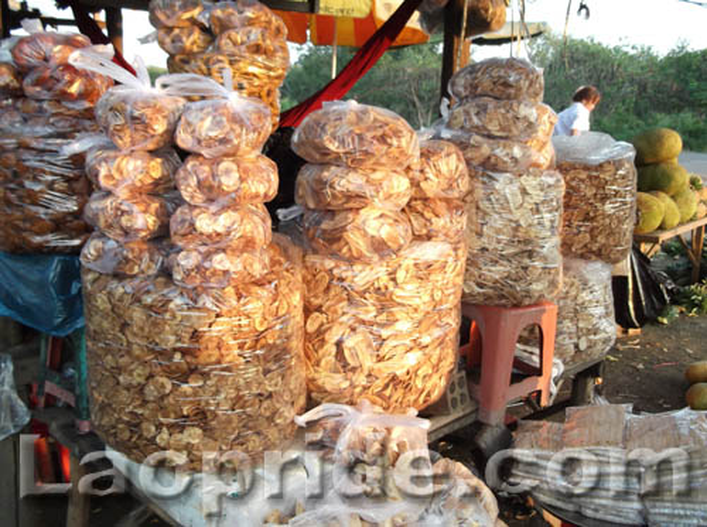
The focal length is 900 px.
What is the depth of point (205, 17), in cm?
234.8
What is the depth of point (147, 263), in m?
2.149
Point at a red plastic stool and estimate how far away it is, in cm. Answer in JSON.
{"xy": [504, 356], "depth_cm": 280.1}
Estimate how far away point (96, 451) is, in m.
2.452
